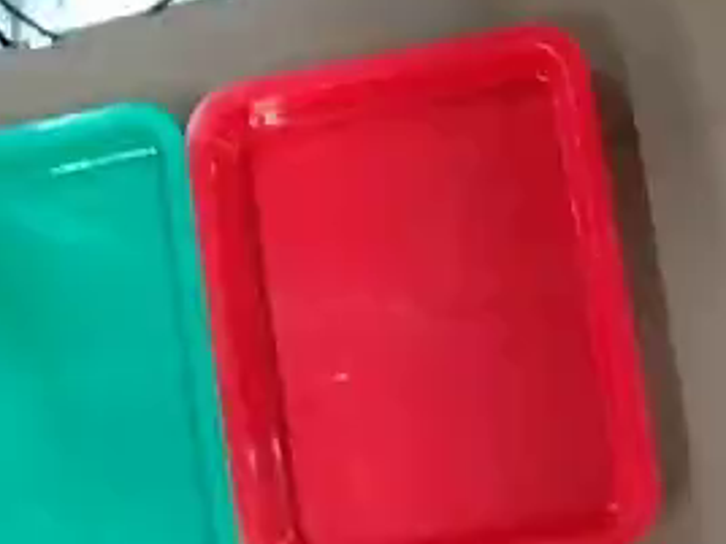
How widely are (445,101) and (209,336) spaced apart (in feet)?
0.705

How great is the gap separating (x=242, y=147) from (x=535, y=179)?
0.644 feet

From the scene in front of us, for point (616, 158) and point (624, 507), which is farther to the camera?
point (616, 158)

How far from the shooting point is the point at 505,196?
2.231 ft

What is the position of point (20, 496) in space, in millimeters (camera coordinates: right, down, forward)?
(-228, 154, 742)

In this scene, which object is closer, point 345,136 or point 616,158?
point 616,158

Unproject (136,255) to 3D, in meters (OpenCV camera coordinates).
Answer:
(-0.148, -0.009, 0.745)

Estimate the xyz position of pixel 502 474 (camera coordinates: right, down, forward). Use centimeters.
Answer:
(8.8, 12.8, 65.2)

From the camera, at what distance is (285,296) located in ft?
2.332

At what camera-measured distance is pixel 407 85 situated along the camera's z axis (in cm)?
69.3

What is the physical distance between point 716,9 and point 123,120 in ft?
1.284

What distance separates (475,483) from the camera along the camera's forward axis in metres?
0.656

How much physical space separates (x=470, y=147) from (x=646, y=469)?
23.8 centimetres

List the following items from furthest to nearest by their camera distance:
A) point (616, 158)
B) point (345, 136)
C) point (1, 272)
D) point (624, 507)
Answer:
point (1, 272)
point (345, 136)
point (616, 158)
point (624, 507)

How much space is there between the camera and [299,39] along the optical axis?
0.739 metres

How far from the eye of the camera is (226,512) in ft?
2.213

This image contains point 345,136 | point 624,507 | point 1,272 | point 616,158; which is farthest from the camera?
point 1,272

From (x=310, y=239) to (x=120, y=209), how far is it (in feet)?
0.445

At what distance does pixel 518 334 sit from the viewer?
66.3 cm

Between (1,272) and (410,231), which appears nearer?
(410,231)

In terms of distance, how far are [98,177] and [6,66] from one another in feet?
0.358

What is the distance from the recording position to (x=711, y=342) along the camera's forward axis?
0.631 m

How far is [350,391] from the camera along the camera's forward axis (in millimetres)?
688
